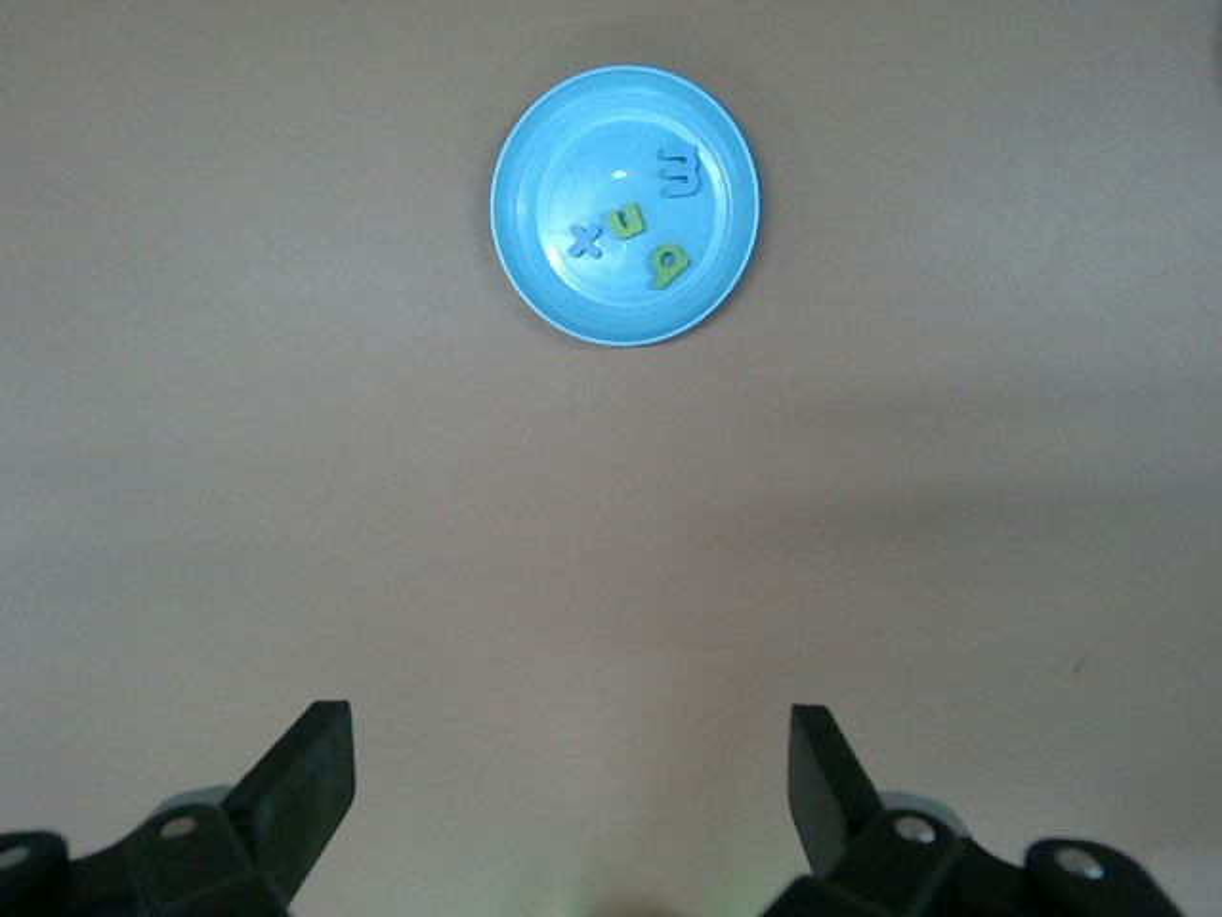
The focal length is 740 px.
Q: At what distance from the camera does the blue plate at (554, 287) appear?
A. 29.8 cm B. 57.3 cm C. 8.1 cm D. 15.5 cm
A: B
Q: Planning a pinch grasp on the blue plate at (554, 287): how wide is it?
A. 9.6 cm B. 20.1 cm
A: B
